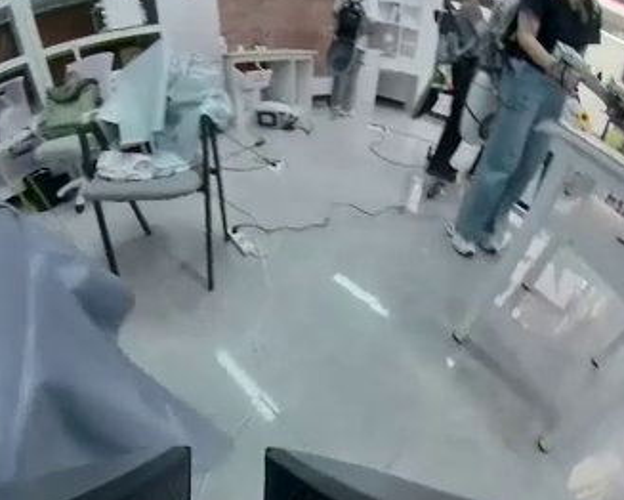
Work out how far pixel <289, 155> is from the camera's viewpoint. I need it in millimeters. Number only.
2513
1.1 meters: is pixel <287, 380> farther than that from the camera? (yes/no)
No
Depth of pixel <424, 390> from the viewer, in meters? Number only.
0.934
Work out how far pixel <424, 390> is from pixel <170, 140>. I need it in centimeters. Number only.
130.2
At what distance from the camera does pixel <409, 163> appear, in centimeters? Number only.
276.2
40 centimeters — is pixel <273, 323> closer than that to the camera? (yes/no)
No
